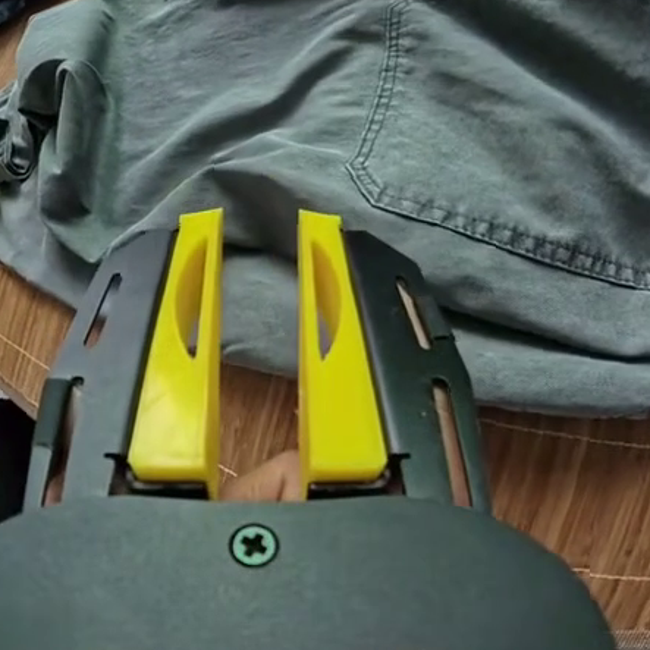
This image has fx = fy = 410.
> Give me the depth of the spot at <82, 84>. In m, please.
about 0.293 m
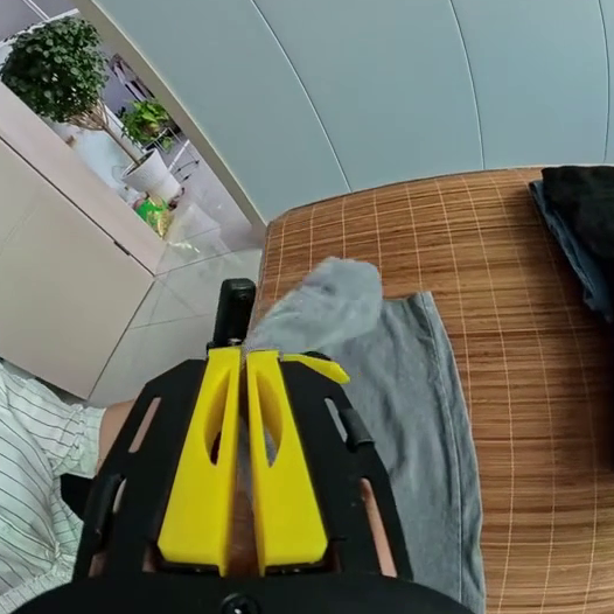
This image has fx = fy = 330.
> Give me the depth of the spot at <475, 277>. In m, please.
about 0.535 m
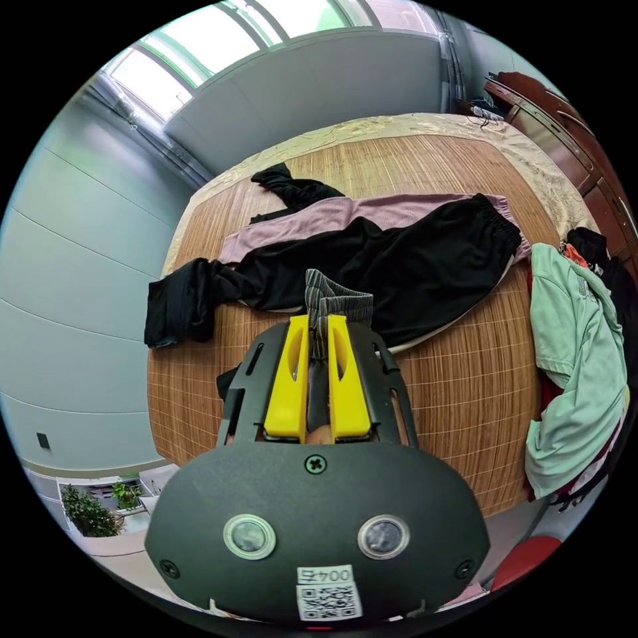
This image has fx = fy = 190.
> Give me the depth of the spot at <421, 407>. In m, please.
about 0.378 m
